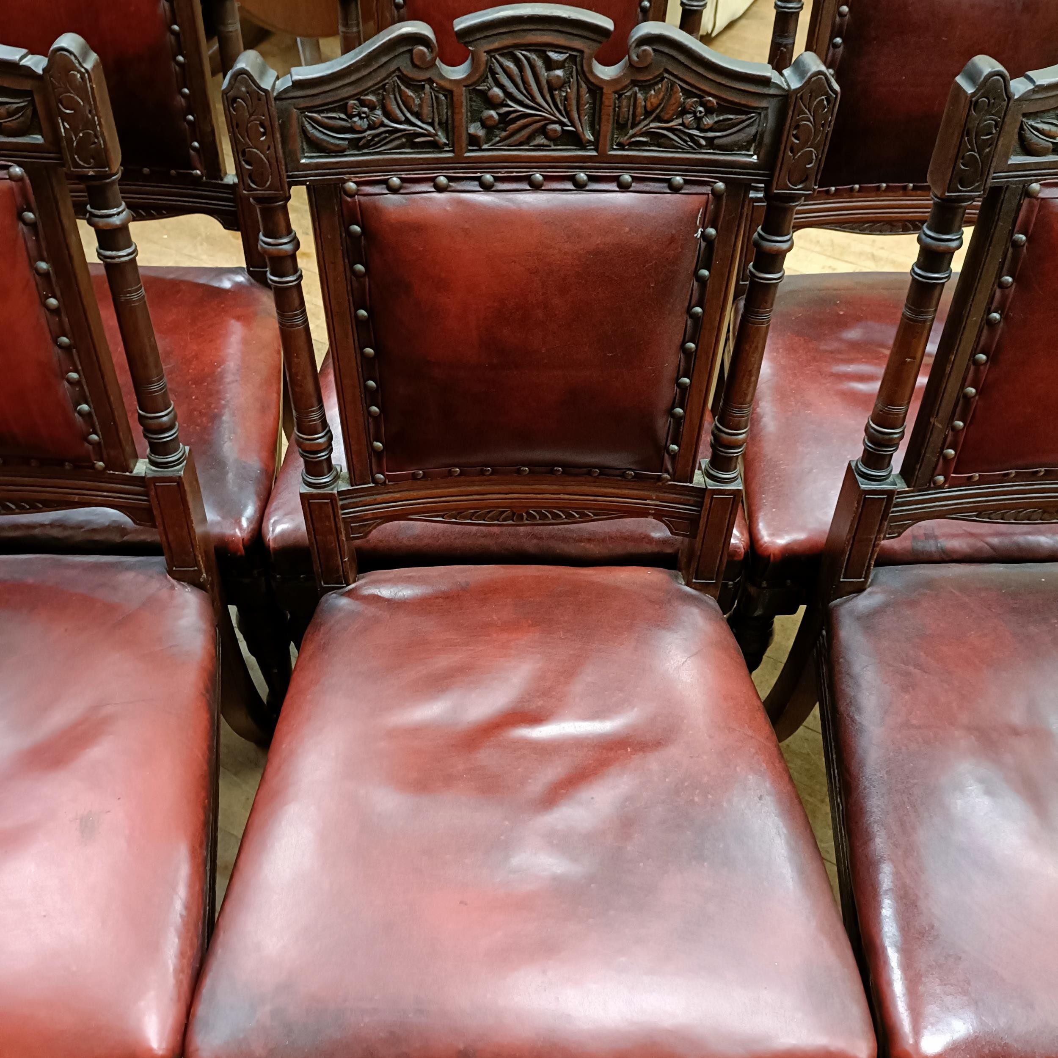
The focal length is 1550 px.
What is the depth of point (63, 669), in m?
1.28
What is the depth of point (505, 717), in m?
1.25
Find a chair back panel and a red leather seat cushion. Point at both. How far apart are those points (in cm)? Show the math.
Chair back panel: at (527, 324), depth ≈ 123.3 cm
Red leather seat cushion: at (466, 538), depth ≈ 142.2 cm
Gap across the image ≈ 18.1 cm
Depth gap = 142.2 - 123.3 = 18.9 cm
Straight-line distance = sqrt(gap across the image^2 + depth gap^2) = sqrt(18.1^2 + 18.9^2) = 26.2 cm
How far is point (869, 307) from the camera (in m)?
1.67
